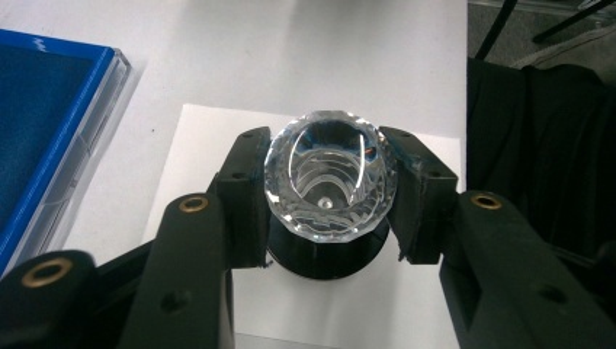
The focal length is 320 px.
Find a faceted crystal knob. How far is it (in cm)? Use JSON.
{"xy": [320, 183], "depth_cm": 9.4}
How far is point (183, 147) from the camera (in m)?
0.16
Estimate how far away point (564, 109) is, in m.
0.22
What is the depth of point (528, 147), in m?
0.22
